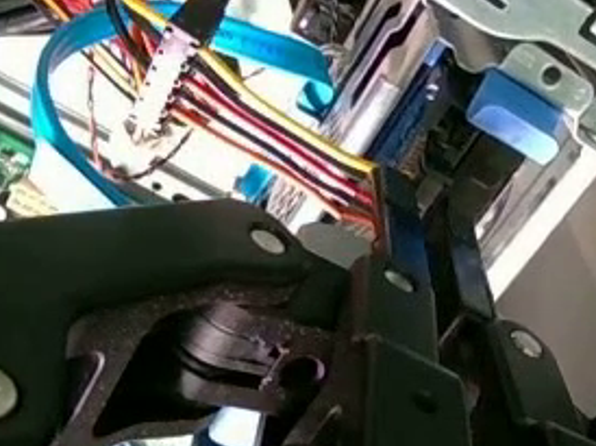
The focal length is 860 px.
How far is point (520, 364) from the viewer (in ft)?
0.39

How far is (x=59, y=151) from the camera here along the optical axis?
0.439ft

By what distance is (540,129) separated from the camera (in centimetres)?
14.9

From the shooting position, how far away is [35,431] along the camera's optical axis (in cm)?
7.0

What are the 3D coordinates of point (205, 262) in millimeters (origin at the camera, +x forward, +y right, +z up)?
(103, -11, -5)

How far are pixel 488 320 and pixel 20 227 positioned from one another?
7.2 cm

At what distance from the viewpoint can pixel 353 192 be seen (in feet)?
0.53

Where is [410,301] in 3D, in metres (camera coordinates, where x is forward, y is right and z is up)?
(0.120, 0.016, -0.011)

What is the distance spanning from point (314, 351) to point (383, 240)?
0.03 m

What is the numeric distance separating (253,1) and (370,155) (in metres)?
0.15

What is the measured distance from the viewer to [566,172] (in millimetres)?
161

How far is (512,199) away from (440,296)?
0.129 ft

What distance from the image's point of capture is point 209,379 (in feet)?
0.37

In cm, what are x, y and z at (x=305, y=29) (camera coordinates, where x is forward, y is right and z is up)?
(26.8, 0.3, 5.9)

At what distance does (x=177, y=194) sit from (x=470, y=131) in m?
0.19

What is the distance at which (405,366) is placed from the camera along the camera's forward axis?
0.318 ft

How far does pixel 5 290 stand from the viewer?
0.271 ft
